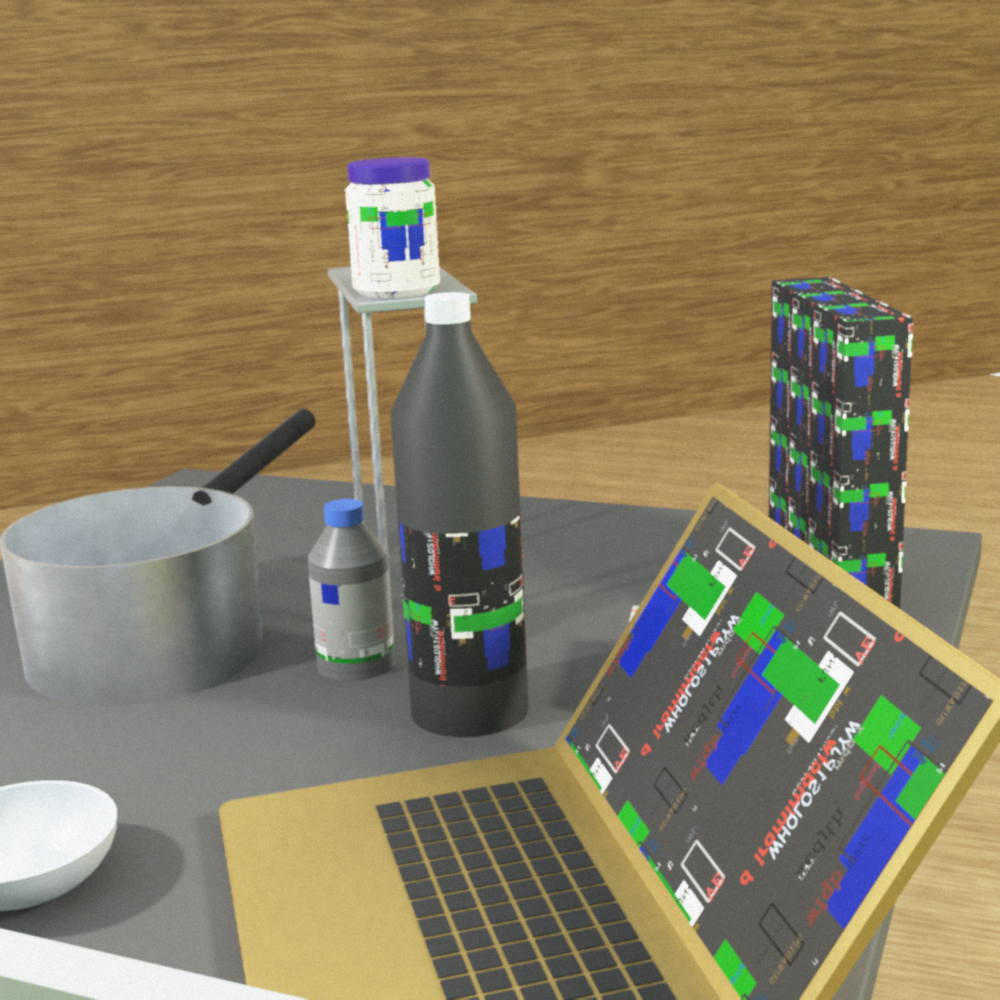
Of the laptop at (647, 808) and the box at (840, 426), which lies nearer to the camera? Answer in a sentence.
The laptop is in front.

Can you tell me which is farther away, the bottle at (350, 597) or pixel (316, 271)? Answer in a sentence.
Pixel (316, 271) lies farther out.

Distance of the box at (840, 426) relative to the bottle at (350, 597)? Tell me briefly.
Around 39.6 cm, point to point.

Verify: pixel (356, 643) has smaller depth from the camera than pixel (0, 55). True or false?
True.

Find the depth of pixel (904, 161). Tell me briefly.
Somewhere near 482.1 cm.

Need depth of pixel (355, 209) from the camera. Answer in a sentence.
The depth is 112.3 cm.

